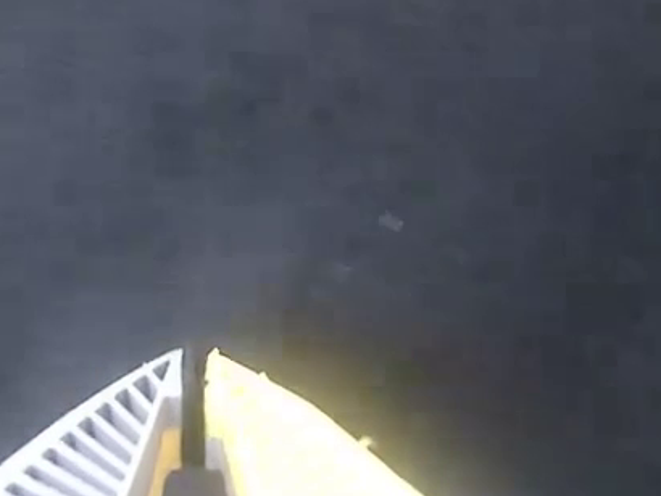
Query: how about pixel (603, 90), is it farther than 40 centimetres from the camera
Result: no
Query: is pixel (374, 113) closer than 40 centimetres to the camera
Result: yes
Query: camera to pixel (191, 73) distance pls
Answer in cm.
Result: 18.0 centimetres
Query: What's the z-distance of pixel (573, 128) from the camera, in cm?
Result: 18.1 centimetres
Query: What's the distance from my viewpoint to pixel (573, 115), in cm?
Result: 18.2 centimetres
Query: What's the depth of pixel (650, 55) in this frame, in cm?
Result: 18.6 centimetres
